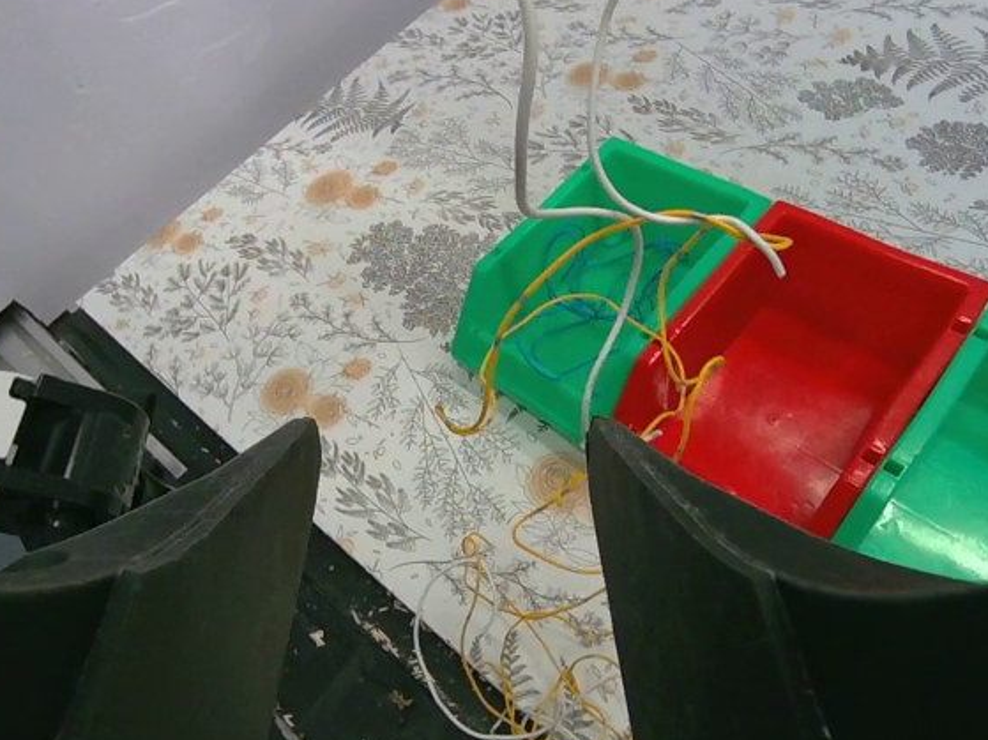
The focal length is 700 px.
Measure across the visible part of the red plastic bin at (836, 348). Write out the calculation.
Real size ≈ 11.8 cm
Opposite edges: (704, 285), (907, 421)
Apparent size = √((907 − 704)² + (421 − 285)²) = 244 px
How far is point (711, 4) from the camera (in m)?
0.670
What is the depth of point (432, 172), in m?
0.619
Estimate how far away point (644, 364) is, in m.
0.367
